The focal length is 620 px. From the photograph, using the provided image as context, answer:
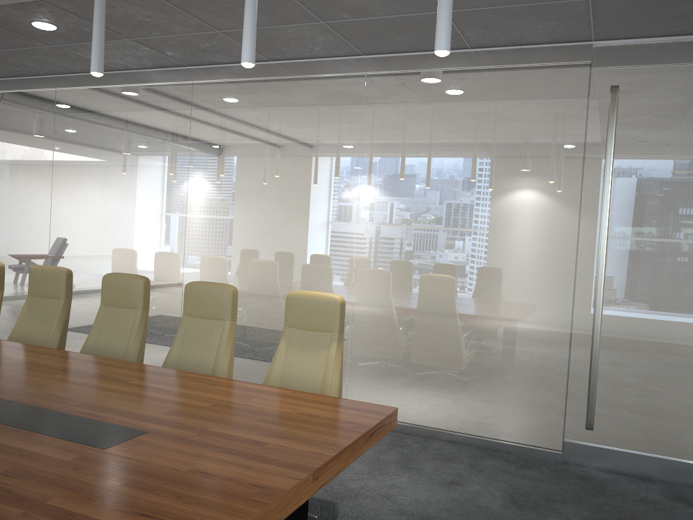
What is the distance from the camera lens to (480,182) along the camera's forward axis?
5.45 m

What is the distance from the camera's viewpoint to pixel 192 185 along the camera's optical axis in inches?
262

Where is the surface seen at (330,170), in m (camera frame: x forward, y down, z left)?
(6.01, -0.87, 0.15)

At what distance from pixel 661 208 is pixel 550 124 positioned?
1.12 metres

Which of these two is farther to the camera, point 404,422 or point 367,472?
point 404,422

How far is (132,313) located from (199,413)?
6.46ft

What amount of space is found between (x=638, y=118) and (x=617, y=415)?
2.43 metres

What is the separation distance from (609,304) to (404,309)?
1.75 m

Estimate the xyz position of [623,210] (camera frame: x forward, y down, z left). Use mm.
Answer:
(5034, -400, -2257)

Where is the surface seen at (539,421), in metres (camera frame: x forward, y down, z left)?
(5.28, 1.38, -1.65)

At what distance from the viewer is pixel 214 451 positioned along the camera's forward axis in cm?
253

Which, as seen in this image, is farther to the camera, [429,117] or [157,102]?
[157,102]

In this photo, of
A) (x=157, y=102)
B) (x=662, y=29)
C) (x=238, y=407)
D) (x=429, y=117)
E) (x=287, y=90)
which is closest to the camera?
(x=238, y=407)

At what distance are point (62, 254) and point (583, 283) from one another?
230 inches

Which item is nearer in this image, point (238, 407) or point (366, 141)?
point (238, 407)

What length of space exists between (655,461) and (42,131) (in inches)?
291

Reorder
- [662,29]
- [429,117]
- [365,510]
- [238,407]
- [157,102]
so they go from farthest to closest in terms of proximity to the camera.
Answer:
[157,102]
[429,117]
[662,29]
[365,510]
[238,407]

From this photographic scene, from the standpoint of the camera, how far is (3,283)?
5.39 meters

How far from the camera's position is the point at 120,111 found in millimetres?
7027

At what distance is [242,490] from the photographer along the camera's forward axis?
7.11 ft

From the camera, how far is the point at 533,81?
5.26 metres

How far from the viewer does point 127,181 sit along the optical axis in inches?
276

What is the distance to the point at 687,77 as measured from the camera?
4.84 meters
